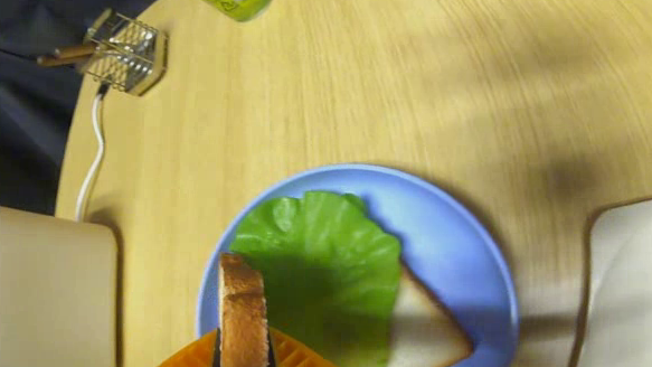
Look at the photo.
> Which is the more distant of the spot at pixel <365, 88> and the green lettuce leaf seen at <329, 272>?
the spot at pixel <365, 88>
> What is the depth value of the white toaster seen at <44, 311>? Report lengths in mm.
About 262 millimeters from the camera.
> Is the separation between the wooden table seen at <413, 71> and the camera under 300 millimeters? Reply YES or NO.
YES
